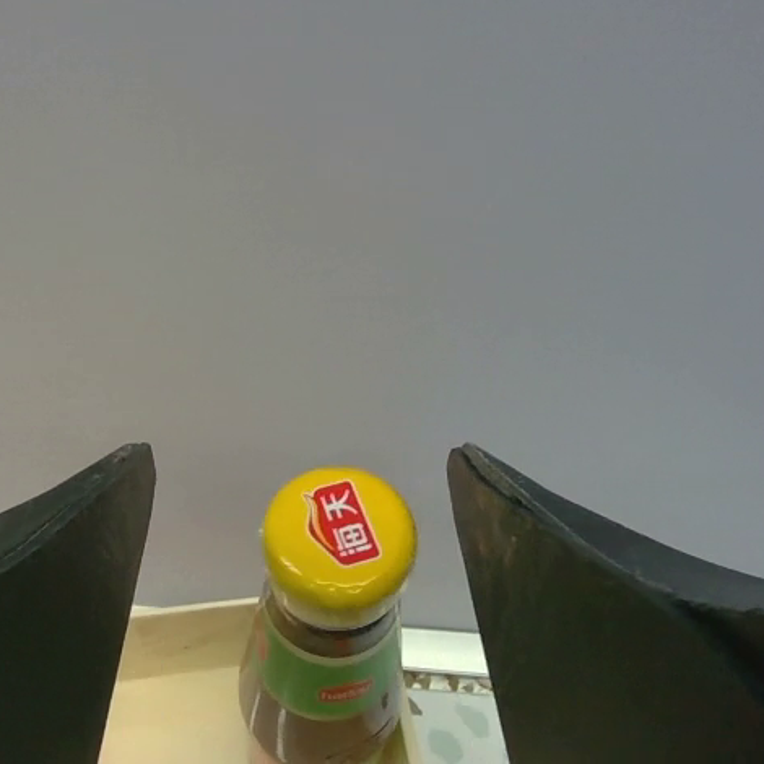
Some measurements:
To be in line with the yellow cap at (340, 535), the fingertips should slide 1 cm right.
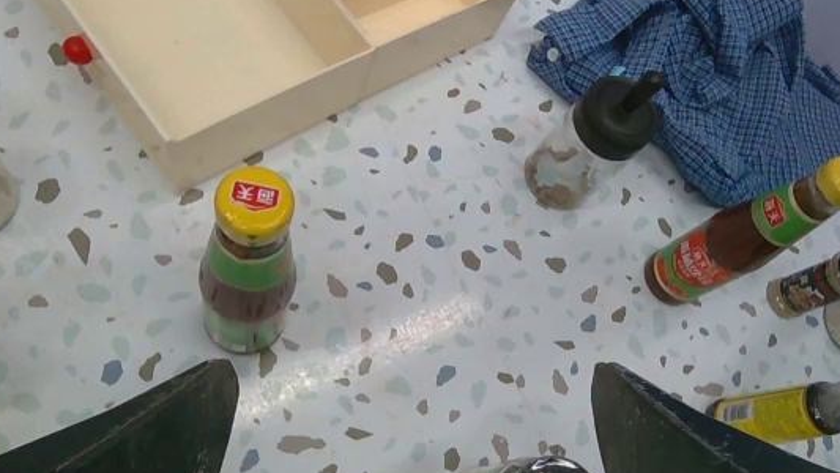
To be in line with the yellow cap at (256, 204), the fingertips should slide 7 cm left.
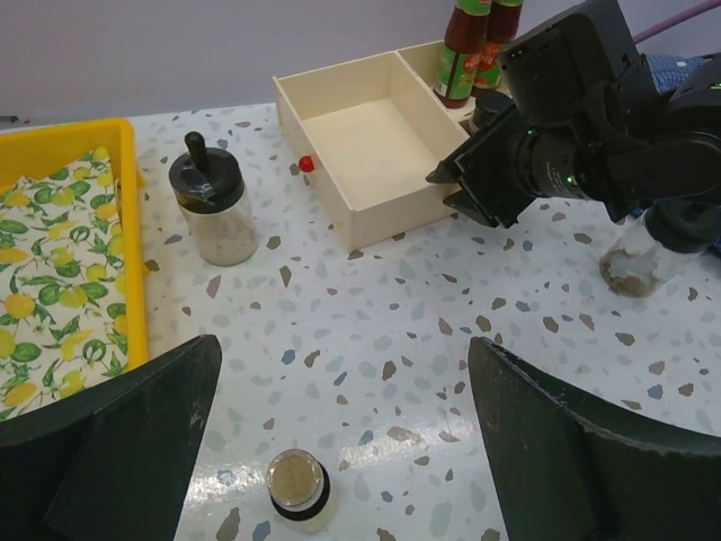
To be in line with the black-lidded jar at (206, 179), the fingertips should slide 13 cm left.
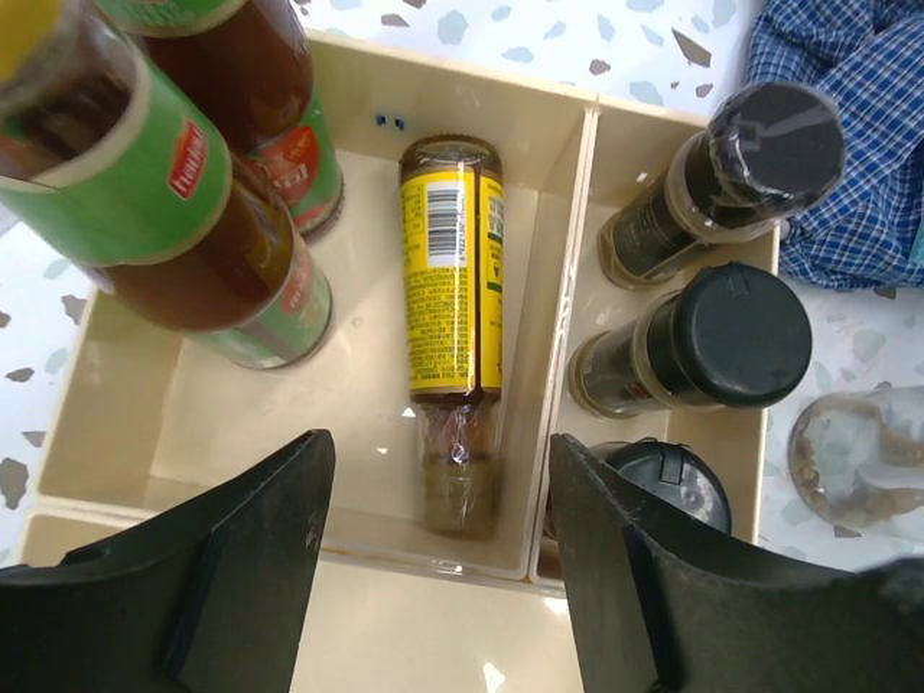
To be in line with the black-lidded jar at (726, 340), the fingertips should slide 8 cm right.
